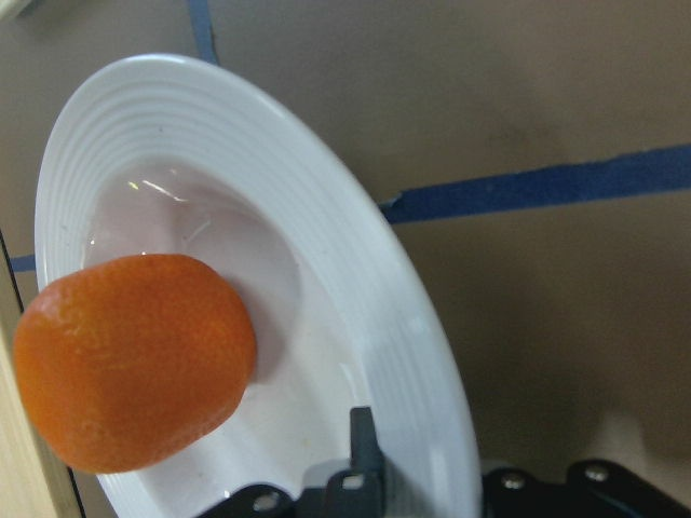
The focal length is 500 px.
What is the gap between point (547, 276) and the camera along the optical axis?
12.9 cm

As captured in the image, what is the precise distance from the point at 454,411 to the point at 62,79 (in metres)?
0.246

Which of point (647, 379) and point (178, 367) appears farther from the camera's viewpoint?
point (178, 367)

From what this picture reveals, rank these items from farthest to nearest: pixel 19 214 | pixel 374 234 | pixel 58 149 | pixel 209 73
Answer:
pixel 19 214, pixel 58 149, pixel 209 73, pixel 374 234

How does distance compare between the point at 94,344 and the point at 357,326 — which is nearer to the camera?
the point at 357,326

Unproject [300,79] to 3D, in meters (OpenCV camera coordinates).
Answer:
(-0.016, -0.057, 0.160)

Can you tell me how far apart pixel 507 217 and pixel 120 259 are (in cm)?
11.7

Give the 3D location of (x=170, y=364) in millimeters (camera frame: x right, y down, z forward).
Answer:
(-52, 31, 143)

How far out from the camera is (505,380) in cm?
14.2

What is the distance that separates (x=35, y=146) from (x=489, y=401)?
0.890 ft

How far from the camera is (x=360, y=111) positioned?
14.9 centimetres

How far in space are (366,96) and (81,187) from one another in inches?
4.27

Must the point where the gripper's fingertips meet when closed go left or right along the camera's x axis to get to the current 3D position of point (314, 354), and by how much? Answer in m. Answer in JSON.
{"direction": "left", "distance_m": 0.024}

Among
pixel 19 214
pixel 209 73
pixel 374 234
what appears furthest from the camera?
pixel 19 214

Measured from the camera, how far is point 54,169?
18.2 cm

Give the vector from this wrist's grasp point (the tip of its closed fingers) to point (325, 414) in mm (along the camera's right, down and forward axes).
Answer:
(-20, -4, 17)

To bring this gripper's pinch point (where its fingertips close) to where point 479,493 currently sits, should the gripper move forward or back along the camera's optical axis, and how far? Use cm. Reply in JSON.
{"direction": "back", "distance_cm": 5.4}

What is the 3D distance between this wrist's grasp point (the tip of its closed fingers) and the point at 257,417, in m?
0.063

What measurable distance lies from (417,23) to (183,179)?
0.085 meters

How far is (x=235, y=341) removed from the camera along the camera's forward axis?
16.5 centimetres

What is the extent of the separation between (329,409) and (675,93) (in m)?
0.136

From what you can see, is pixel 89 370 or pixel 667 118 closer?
pixel 667 118

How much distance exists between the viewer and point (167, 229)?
0.184 meters

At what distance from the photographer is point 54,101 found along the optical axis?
9.91 inches

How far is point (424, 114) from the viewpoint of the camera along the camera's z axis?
0.138m

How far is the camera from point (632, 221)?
116mm

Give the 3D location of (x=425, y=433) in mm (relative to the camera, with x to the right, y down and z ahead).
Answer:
(15, 37, 104)
